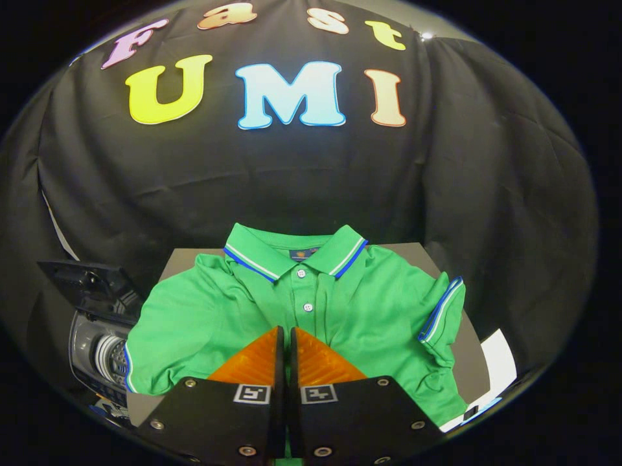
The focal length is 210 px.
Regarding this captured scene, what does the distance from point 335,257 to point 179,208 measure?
2.214 ft

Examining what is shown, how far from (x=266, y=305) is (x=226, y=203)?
62.8cm

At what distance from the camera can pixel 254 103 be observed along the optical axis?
1.831ft

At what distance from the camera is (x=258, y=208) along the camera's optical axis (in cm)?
77.2

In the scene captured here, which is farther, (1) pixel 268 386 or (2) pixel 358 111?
(2) pixel 358 111

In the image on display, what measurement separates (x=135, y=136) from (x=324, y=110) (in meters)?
0.668

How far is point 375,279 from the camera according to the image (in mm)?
233

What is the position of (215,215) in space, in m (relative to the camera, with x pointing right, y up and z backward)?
(-0.355, 0.077, -0.735)

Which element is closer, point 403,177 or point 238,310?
point 238,310

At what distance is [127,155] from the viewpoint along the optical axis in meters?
0.484

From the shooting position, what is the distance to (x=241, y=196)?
72.8 cm

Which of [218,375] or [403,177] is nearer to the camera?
[218,375]

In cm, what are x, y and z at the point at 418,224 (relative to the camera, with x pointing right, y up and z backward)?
(51.5, 4.9, -92.6)

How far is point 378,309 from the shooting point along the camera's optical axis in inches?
7.79

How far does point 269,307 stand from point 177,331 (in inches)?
3.83

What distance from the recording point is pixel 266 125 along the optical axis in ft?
2.007

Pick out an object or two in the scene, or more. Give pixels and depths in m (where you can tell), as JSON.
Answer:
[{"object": "washing machine", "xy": [96, 353]}, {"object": "grey table", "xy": [471, 362]}, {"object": "green polo shirt", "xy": [209, 317], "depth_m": 0.178}]

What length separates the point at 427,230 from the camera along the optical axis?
0.853 meters
